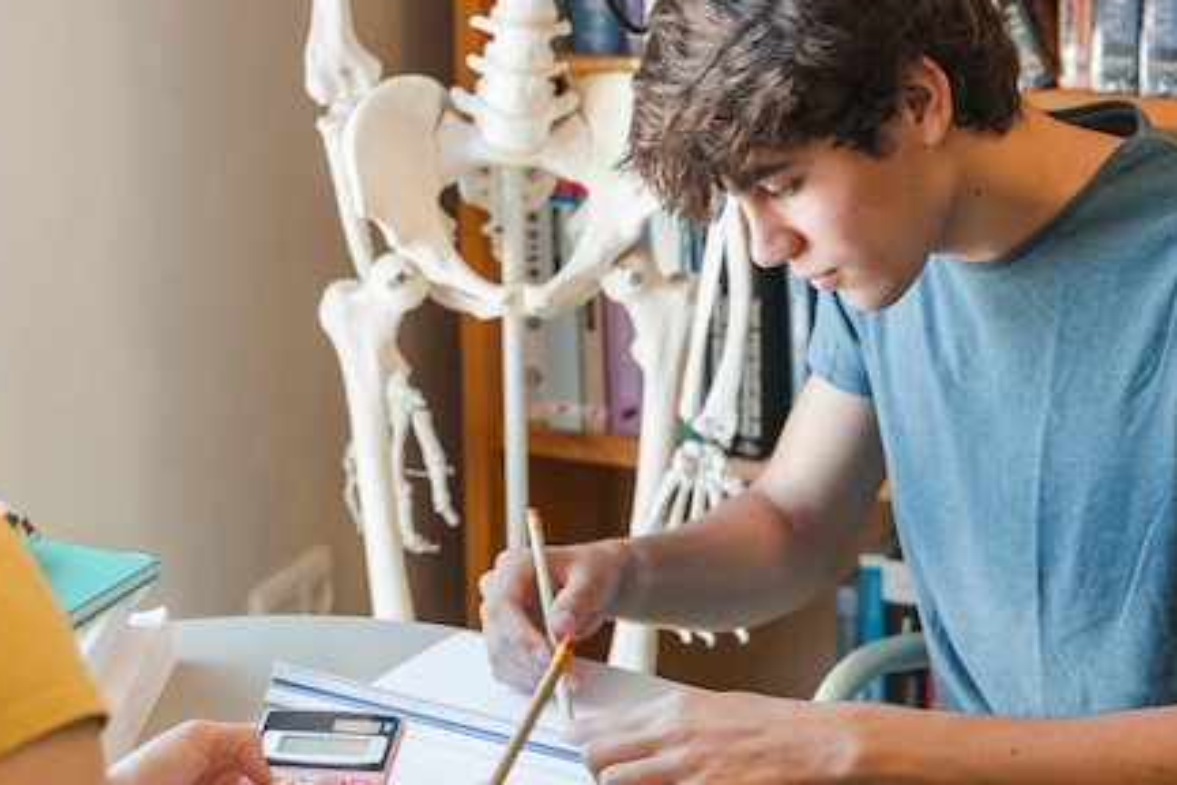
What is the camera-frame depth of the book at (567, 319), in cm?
260.0
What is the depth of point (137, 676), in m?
1.605
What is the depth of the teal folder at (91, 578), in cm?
161.1
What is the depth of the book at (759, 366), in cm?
249.8
